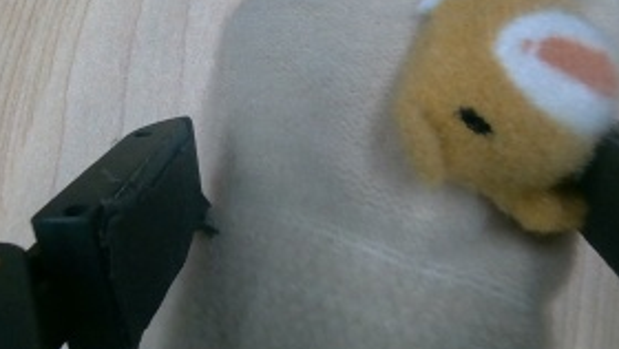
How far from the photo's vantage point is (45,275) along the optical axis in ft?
0.232

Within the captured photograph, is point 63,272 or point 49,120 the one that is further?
point 49,120

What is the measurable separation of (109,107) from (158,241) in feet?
0.215

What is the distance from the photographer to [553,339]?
112 mm

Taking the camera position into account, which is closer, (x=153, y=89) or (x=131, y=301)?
(x=131, y=301)

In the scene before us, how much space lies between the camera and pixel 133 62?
0.446ft

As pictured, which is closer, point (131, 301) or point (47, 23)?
point (131, 301)

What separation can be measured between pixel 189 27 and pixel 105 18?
25 mm

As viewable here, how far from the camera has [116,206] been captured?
0.071 meters

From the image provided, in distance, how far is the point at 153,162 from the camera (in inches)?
3.30

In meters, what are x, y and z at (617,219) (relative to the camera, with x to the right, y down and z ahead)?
(0.049, 0.007, 0.073)

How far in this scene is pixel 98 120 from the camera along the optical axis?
0.133 meters

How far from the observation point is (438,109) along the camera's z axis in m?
0.074

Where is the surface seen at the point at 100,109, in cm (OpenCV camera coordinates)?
(-5.6, -1.8, 13.4)

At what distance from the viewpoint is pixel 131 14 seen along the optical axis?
5.48 inches

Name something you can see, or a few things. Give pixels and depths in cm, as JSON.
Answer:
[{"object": "mitten", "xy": [348, 219], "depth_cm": 8.5}]
